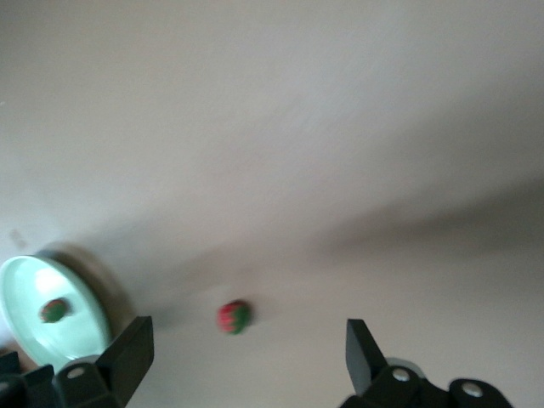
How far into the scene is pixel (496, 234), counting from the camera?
From the viewpoint of this photo, pixel (496, 234) is 0.234m away.

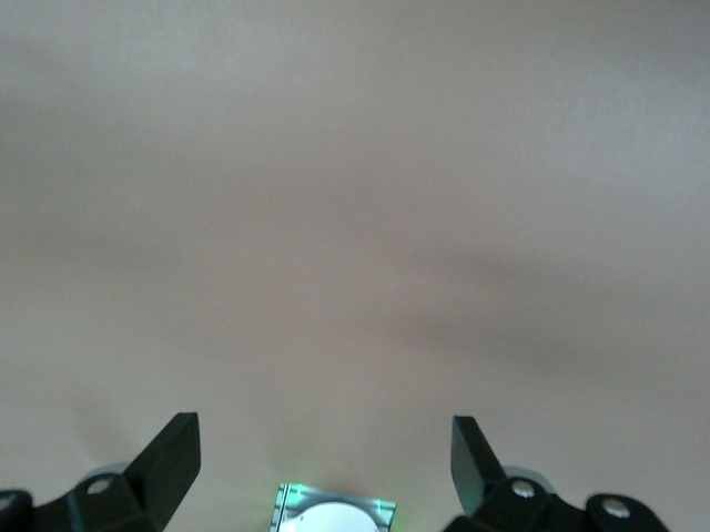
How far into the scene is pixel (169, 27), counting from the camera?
From the viewpoint of this photo, pixel (169, 27) is 0.487m away.

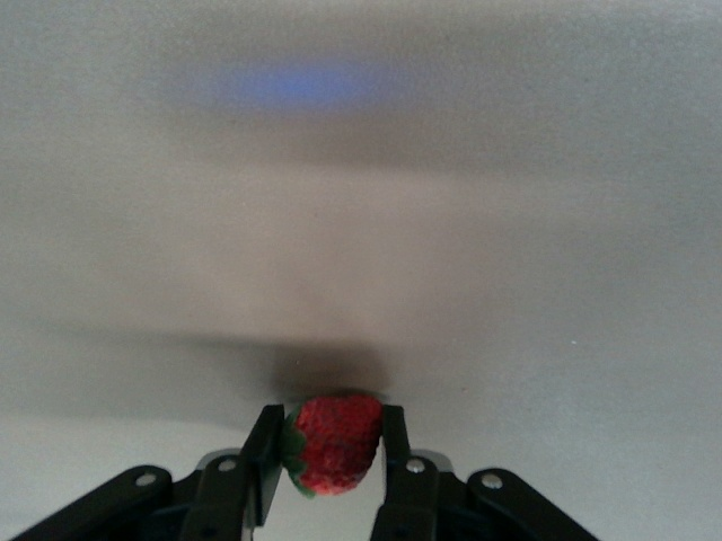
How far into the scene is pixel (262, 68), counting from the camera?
From the viewpoint of this photo, pixel (262, 68) is 0.104m away.

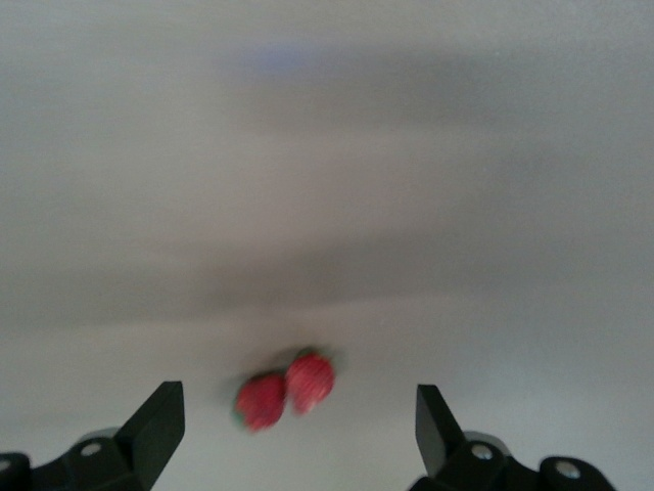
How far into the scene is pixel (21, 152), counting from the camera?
From the viewpoint of this photo, pixel (21, 152) is 0.179m away.

